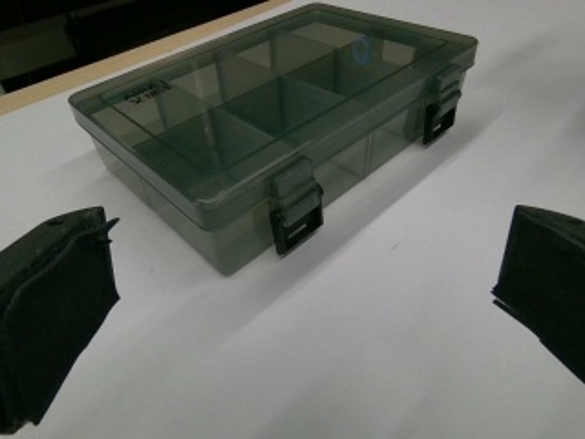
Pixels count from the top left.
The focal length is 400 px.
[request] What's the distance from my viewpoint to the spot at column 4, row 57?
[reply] approximately 131.8 cm
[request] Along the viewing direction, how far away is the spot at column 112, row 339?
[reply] approximately 15.6 cm
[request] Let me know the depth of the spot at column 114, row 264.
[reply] approximately 18.4 cm
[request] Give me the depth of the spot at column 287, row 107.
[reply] approximately 23.4 cm
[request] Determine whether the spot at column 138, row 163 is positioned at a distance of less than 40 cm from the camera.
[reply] yes
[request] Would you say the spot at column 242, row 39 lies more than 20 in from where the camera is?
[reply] no
